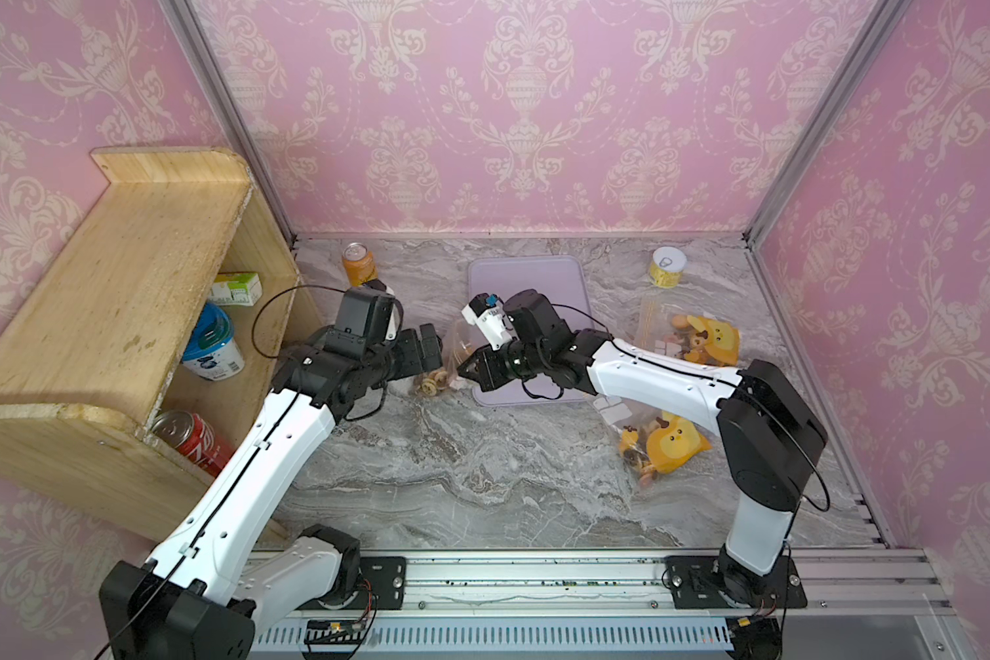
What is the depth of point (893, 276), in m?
0.847
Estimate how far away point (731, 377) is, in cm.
51.3
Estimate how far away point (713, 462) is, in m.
0.877
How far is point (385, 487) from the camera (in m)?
0.852
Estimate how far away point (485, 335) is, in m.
0.770
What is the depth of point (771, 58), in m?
0.908
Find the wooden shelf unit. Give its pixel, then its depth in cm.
(176, 290), 58.2 cm
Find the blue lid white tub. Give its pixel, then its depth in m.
(211, 354), 0.683 m
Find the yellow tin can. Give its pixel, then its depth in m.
(667, 265), 1.094 m
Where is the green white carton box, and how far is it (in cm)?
(228, 288), 79.3 cm
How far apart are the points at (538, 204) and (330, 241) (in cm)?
52.8
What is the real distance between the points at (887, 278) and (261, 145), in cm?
125.0
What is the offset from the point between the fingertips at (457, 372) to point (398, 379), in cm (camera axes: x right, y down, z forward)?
-7.2, -1.7, -14.5
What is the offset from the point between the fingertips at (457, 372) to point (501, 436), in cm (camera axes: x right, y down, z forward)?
7.6, 13.4, 7.5
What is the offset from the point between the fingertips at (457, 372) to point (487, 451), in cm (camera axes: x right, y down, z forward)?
5.0, 15.5, 5.9
